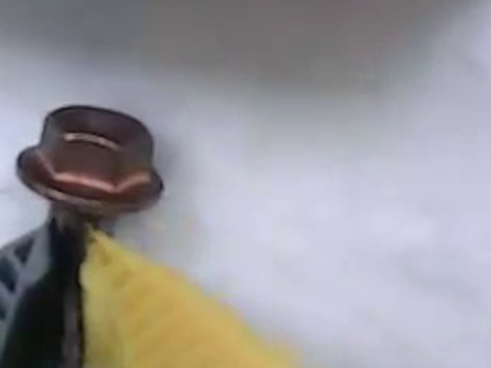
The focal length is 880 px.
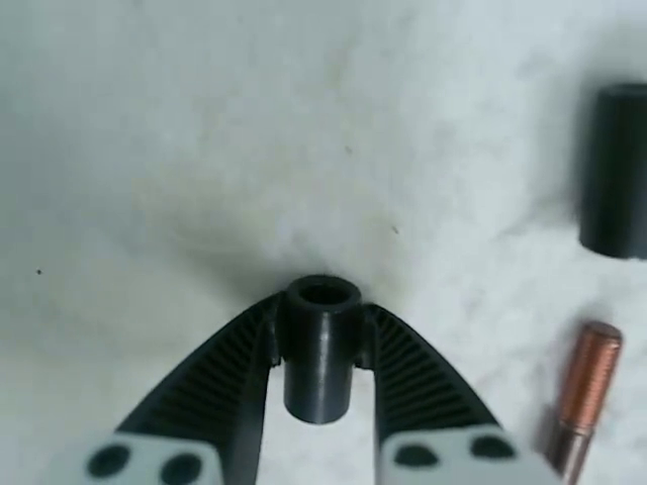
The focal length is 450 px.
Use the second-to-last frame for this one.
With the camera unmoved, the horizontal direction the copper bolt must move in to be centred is right.
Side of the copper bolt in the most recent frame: right.
